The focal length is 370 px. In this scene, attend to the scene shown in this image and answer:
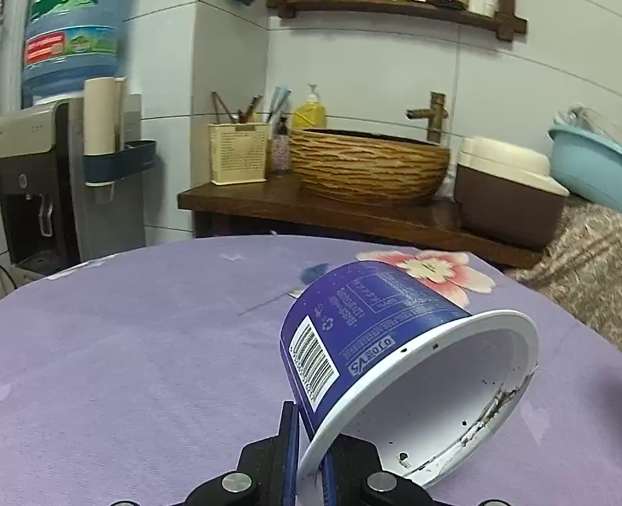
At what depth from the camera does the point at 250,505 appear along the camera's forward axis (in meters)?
0.065

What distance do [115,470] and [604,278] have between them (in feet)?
2.657

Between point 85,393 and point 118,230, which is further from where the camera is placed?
point 118,230

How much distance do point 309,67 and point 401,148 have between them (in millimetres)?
564

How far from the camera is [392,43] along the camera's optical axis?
97.2 centimetres

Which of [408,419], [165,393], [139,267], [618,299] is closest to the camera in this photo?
[408,419]

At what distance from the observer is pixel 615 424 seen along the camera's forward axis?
0.663 feet

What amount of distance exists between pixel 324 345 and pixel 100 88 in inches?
29.78

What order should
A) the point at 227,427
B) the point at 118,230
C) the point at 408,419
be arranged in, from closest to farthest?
the point at 408,419, the point at 227,427, the point at 118,230

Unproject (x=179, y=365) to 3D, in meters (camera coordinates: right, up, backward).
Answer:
(-0.097, -0.080, -0.249)

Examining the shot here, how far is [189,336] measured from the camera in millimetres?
282

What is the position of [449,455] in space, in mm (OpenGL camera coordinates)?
(56, -78, -123)

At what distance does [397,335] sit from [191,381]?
0.196 meters

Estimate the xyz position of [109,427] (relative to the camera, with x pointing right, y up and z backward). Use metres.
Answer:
(-0.128, -0.105, -0.189)

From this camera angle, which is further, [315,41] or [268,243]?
[315,41]

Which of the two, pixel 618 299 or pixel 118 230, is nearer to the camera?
pixel 618 299

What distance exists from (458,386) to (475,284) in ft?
0.942

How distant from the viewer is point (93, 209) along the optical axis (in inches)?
29.23

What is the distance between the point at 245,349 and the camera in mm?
273

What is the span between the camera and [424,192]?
0.764 metres

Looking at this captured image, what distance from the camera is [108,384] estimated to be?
222 mm

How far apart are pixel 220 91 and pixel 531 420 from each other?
96.5 centimetres

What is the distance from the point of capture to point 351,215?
707 mm
